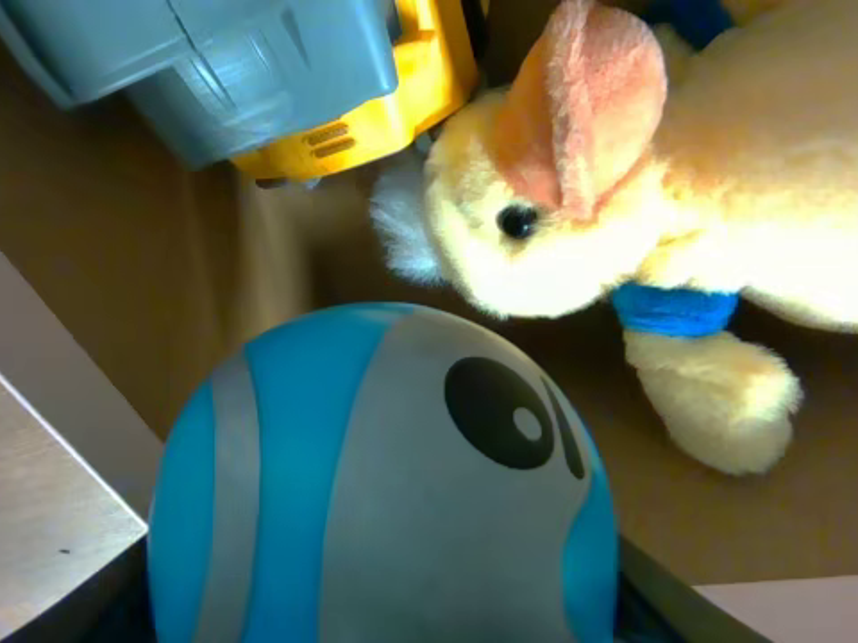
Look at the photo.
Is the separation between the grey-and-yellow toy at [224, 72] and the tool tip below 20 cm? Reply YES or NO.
YES

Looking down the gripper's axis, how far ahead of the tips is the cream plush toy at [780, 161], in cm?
Approximately 2.6 cm

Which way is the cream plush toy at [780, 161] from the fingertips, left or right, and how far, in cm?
Right by 6.5 cm

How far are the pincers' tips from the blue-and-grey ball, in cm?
Approximately 3.5 cm

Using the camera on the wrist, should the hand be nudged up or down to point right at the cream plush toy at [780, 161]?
Up

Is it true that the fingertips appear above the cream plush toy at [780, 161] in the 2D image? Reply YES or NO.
NO

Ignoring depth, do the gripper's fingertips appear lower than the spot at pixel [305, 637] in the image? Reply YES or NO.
NO

